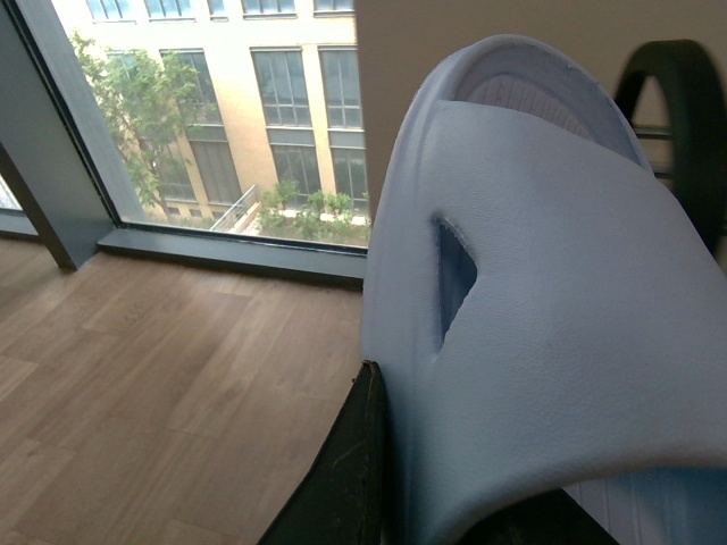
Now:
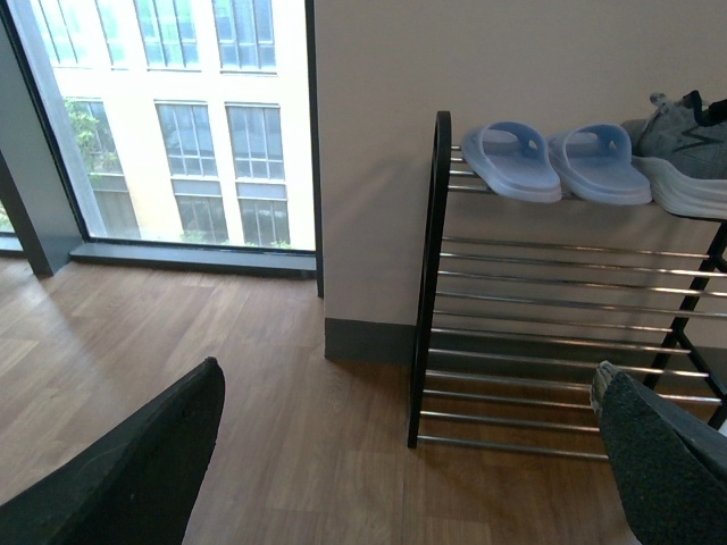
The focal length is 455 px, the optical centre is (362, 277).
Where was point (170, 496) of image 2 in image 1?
on the gripper
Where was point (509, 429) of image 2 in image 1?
hidden
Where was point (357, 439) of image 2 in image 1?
hidden
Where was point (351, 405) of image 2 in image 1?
hidden
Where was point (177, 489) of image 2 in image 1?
on the gripper
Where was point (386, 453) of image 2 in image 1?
hidden
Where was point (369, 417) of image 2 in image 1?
hidden
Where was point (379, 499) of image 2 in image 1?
out of view
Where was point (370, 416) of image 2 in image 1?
hidden
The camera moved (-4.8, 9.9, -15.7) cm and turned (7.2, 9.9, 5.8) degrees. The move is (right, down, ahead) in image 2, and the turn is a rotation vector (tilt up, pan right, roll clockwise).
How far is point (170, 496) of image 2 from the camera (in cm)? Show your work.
Same point in image 1: it moves with the camera, so can't triangulate
Estimated depth ≈ 7.9 cm
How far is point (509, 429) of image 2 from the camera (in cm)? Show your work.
Same point in image 1: hidden, so can't triangulate
Estimated depth ≈ 82.0 cm
